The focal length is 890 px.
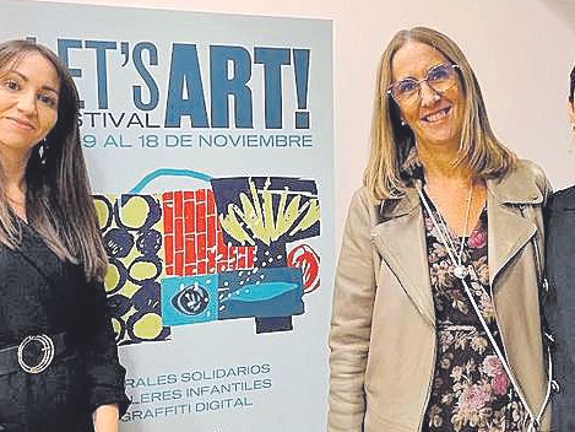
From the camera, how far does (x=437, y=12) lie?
2878 millimetres

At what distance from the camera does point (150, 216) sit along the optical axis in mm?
2475

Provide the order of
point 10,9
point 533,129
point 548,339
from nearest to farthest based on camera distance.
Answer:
point 548,339 → point 10,9 → point 533,129

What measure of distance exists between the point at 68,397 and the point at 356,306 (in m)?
0.68

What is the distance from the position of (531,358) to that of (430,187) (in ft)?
1.49

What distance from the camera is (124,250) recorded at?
2.44 metres

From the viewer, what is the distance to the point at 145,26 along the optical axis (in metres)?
2.46

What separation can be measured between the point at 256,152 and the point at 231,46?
0.31 m

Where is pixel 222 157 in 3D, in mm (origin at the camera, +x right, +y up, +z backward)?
(-185, 166, -2546)

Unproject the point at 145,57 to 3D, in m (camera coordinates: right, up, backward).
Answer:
(-0.39, 0.43, -2.46)

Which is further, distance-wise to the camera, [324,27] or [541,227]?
[324,27]

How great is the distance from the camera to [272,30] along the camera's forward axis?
2.61 metres

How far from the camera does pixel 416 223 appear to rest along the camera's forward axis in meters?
1.99

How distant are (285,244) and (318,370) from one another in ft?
1.33

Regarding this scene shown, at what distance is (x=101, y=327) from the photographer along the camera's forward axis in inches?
85.3

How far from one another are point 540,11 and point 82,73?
5.14 feet

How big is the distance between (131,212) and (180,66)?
0.43m

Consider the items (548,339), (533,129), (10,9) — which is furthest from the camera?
(533,129)

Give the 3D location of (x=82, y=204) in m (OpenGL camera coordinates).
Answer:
(-0.49, 0.03, -2.16)

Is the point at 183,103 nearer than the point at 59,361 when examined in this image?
No

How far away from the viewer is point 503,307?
6.32 ft

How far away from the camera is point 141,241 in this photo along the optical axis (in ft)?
8.08

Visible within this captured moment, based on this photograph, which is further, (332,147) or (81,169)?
(332,147)
